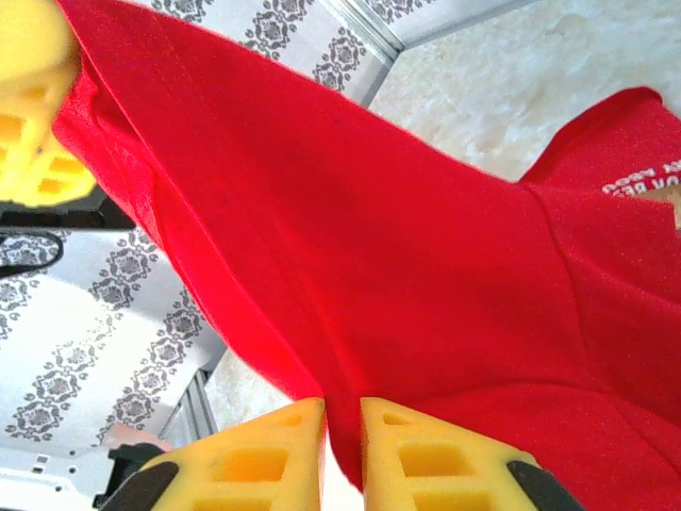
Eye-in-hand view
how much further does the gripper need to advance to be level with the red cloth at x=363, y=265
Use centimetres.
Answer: ~4.2 cm
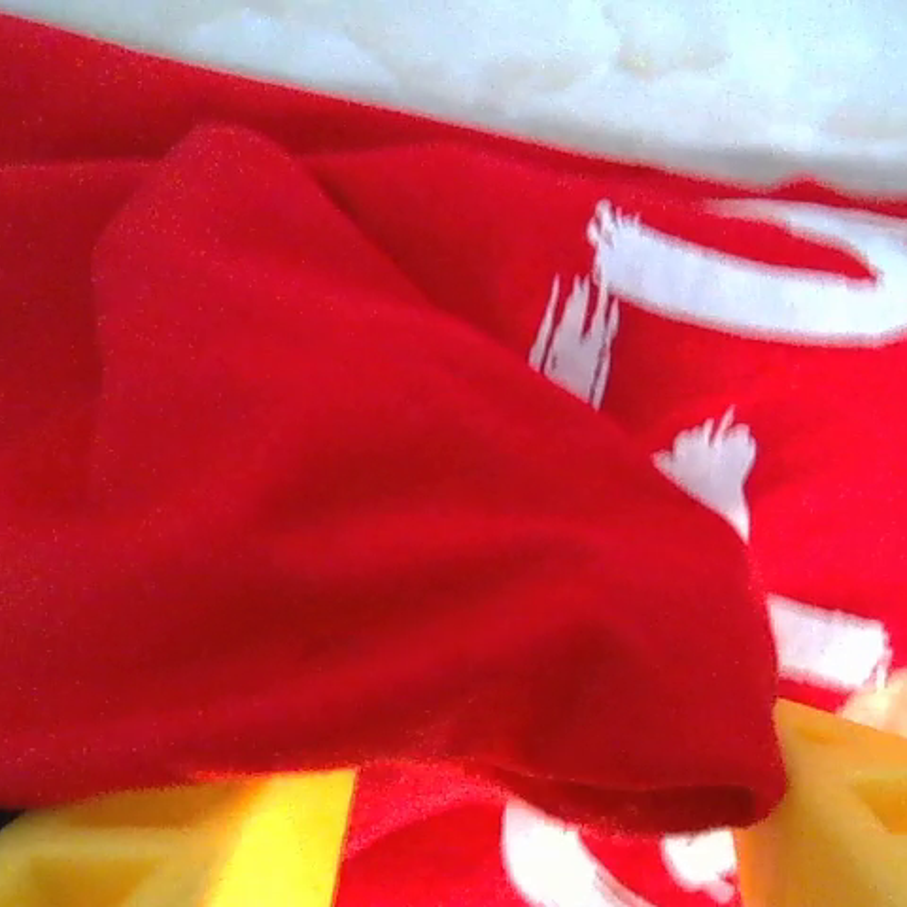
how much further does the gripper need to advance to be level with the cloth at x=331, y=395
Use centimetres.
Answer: ~0.9 cm
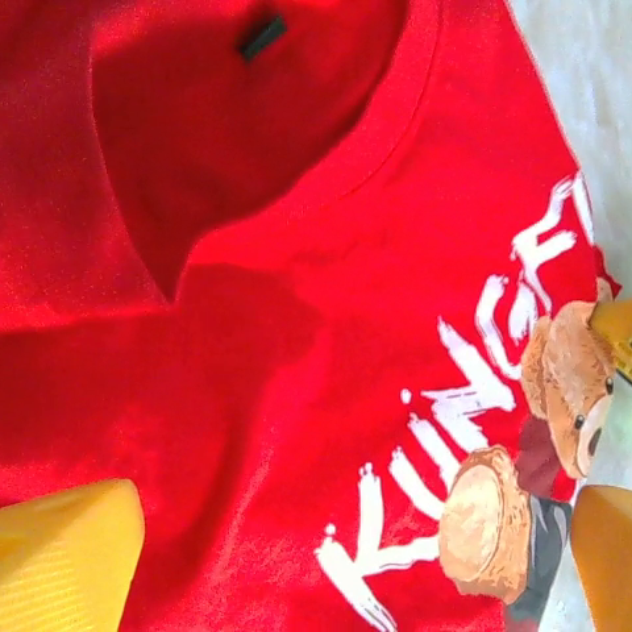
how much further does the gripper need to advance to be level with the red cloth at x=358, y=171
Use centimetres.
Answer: ~11.9 cm
